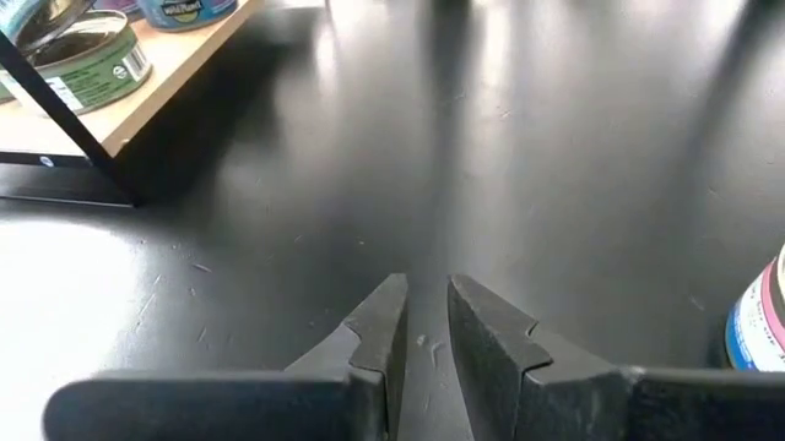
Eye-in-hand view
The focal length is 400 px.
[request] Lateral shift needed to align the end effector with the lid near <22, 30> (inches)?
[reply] Left: 8.5 inches.
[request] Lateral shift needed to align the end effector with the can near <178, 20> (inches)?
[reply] Left: 7.2 inches.
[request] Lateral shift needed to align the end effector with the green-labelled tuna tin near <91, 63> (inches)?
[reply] Left: 7.8 inches.
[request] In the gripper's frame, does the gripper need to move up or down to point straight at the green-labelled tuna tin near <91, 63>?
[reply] Up.
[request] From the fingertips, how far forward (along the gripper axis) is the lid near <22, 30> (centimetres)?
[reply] 14.5 centimetres.
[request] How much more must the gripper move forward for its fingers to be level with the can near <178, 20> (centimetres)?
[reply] 25.3 centimetres.
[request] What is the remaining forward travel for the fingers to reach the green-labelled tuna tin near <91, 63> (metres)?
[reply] 0.166 metres.
